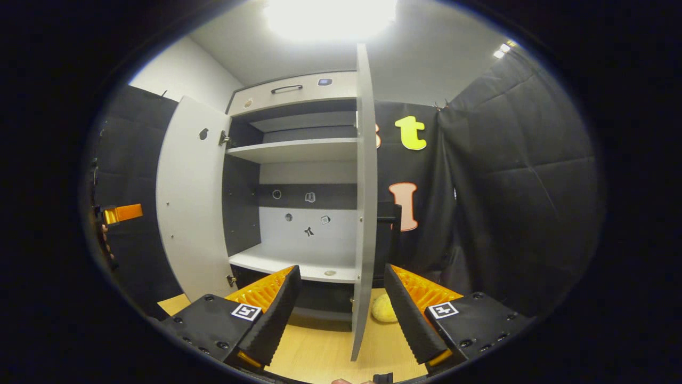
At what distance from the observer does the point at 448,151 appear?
0.899m

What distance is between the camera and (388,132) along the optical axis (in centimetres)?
99.0

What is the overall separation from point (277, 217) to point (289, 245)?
0.139 m

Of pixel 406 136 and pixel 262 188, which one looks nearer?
pixel 262 188

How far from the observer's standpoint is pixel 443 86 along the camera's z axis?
37.38 inches

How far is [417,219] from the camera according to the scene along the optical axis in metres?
0.951

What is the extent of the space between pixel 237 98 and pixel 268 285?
0.755 metres

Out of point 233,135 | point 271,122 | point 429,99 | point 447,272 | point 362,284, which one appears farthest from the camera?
point 429,99

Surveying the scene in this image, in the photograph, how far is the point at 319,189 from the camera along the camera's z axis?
0.661m

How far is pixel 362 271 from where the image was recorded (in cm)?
18.8

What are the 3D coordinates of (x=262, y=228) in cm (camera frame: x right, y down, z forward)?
(-33.4, 15.3, 65.6)

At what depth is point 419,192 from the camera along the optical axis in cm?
95.7

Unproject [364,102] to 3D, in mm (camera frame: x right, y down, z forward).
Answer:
(29, -134, 187)

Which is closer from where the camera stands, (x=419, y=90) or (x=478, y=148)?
(x=478, y=148)

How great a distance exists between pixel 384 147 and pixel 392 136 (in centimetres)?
10.9

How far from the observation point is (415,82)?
1.022 m

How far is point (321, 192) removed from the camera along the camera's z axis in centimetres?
66.1

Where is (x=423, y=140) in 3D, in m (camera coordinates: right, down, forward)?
(0.537, -0.417, 0.981)

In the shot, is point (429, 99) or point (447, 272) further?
point (429, 99)

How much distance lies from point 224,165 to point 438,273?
1.278m

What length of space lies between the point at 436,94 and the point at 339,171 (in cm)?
119.0

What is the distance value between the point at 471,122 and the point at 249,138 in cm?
106.3

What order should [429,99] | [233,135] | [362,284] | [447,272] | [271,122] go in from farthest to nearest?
[429,99]
[447,272]
[271,122]
[233,135]
[362,284]
